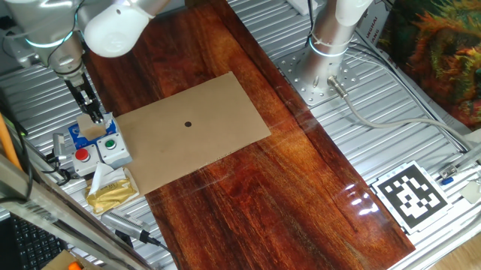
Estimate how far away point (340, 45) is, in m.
1.043
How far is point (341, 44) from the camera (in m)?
1.043
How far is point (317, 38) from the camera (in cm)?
104.8
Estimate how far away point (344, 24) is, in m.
0.966
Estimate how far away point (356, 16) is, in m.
0.950
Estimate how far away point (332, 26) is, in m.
0.981
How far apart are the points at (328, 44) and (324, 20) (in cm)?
8.0
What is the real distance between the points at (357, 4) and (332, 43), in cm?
15.2
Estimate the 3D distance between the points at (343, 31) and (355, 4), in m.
0.106
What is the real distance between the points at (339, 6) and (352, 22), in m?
0.093
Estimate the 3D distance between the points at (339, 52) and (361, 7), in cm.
17.5
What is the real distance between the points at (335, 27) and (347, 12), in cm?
6.6
